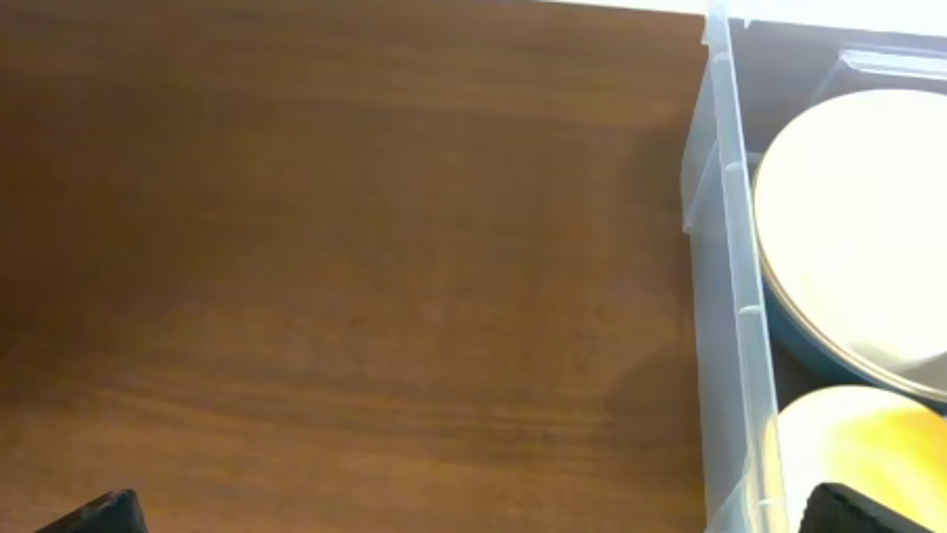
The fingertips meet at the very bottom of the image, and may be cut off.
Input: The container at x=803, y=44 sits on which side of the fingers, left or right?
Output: right
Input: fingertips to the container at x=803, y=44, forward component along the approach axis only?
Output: around 36.1 cm
